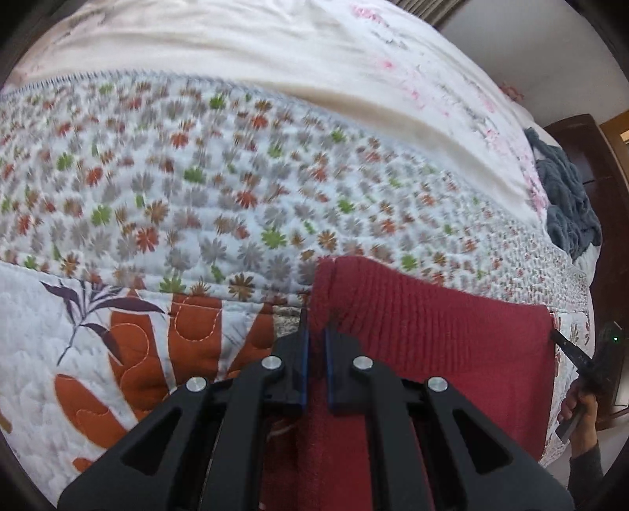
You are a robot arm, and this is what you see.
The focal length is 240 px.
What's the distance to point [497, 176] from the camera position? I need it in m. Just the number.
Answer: 0.315
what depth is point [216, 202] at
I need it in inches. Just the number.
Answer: 4.7
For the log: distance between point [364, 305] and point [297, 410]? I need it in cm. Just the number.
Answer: 8.3
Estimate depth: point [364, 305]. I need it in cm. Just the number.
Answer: 13.7
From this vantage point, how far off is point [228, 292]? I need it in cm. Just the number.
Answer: 11.1
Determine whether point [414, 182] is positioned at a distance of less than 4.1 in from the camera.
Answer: no
